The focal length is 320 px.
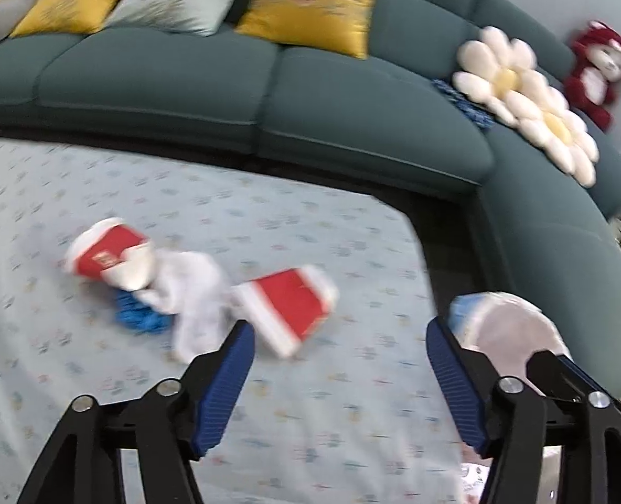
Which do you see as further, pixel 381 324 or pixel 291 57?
pixel 291 57

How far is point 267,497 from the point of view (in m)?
0.234

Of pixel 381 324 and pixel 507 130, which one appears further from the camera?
pixel 507 130

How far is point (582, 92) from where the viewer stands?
1073 mm

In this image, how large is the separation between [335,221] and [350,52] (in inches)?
30.70

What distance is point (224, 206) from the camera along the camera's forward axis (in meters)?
0.416

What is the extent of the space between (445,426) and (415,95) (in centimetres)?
90.7

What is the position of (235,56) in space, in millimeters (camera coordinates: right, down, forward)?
(-221, -541, 767)

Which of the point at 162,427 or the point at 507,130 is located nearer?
the point at 162,427

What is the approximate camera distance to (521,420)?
0.197ft

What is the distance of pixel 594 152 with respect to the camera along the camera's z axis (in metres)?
0.982

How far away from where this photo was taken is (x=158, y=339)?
29.7cm

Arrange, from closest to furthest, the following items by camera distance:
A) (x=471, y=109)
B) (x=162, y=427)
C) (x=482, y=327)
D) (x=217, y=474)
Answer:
(x=162, y=427) → (x=217, y=474) → (x=482, y=327) → (x=471, y=109)

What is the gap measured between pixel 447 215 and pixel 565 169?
543 mm

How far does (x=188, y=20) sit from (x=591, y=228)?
1463mm

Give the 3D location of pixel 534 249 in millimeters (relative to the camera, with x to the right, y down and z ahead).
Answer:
(560, 0, 670)

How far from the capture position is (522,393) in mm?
69

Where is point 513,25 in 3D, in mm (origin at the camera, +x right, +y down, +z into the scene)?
(914, -1043, 986)

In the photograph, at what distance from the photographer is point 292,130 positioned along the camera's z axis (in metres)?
0.760

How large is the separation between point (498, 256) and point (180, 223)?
770 millimetres

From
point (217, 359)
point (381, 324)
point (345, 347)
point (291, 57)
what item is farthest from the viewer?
point (291, 57)

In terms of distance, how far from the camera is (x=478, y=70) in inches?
41.25

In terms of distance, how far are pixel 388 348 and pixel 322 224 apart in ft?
0.619
